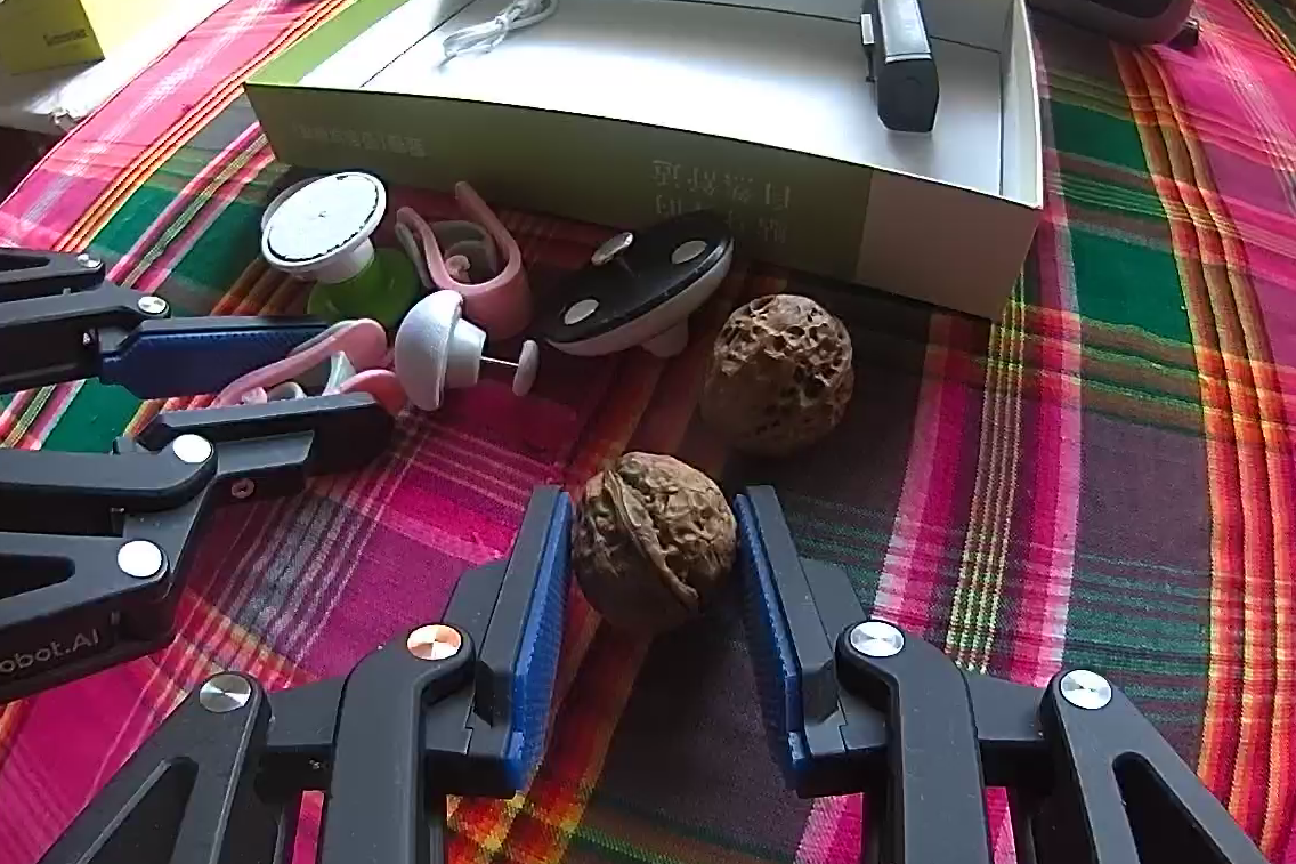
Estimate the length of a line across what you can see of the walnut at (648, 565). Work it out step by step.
Real size ≈ 2.9 cm
Opposite edges: (634, 632), (673, 459)
Size in the image = √((673 - 634)² + (632 - 459)²) = 177 px
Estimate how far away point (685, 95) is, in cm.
22.4
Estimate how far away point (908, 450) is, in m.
0.137
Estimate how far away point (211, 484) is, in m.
0.104
